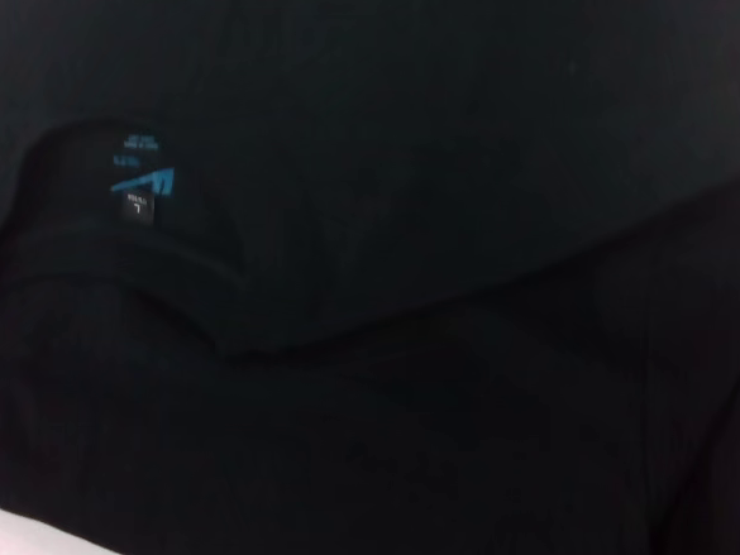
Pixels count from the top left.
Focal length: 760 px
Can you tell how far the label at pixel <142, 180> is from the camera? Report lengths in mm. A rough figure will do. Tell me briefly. Maybe 358 mm.
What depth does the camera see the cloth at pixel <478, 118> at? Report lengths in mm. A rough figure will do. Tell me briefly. The cloth at pixel <478, 118> sits about 293 mm away.
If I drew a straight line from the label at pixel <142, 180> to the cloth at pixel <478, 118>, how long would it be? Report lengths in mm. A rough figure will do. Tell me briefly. The distance is about 161 mm.
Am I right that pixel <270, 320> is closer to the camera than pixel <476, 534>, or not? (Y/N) N
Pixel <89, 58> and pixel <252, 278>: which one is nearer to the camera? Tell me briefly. It looks like pixel <252, 278> is nearer.
